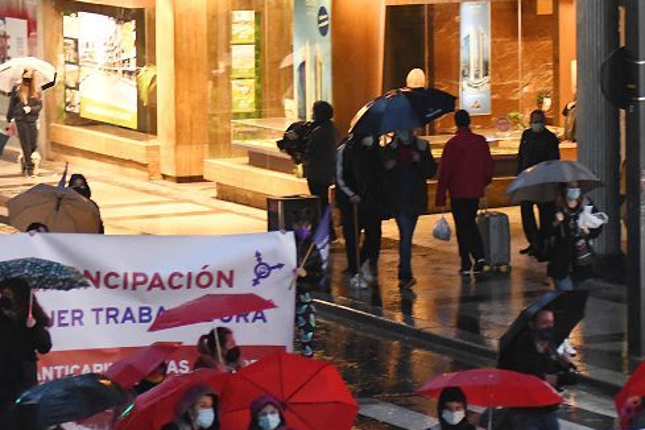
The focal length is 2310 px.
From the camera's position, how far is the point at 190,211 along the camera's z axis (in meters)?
30.8

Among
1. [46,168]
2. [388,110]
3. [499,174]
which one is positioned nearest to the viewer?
[388,110]

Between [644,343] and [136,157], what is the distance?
49.5 ft

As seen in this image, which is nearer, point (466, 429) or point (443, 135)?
point (466, 429)

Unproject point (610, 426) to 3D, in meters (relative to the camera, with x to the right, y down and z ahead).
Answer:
(2.27, 1.67, 18.22)

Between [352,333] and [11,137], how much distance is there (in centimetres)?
1645

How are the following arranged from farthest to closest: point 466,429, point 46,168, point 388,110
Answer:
point 46,168
point 388,110
point 466,429

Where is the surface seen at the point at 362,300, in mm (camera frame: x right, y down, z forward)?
(407, 876, 23780)

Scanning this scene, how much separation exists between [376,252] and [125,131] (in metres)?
11.3

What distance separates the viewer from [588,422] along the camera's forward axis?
18.3m

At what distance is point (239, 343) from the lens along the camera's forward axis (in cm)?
1920

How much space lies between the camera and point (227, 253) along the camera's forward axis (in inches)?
757

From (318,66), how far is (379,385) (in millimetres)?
11604

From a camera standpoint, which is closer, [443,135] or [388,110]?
[388,110]

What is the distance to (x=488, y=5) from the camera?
31888 millimetres

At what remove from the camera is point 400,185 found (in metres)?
24.3

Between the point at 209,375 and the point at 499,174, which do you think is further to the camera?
the point at 499,174

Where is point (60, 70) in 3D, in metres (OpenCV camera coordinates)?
(-4.24, -2.33, 37.27)

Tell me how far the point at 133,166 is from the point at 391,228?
21.5 ft

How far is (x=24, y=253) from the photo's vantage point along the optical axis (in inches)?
741

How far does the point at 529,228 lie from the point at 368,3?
221 inches

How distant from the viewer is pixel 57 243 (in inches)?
745

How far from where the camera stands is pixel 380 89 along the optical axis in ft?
102
